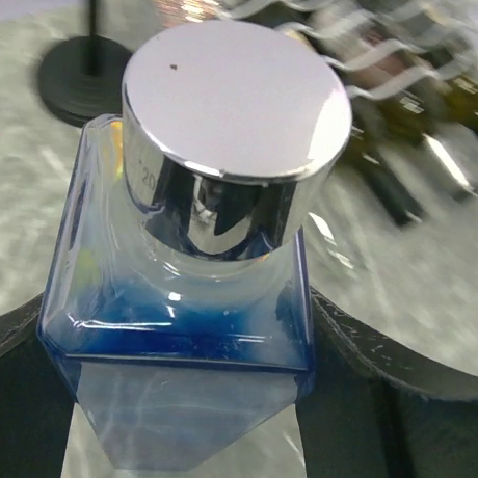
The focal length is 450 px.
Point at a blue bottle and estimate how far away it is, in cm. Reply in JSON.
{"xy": [176, 321], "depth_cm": 9.1}
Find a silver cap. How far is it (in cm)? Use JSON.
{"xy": [237, 109], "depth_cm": 7.5}
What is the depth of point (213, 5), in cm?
29.5
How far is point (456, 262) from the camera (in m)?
0.465
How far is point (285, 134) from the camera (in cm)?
7.3
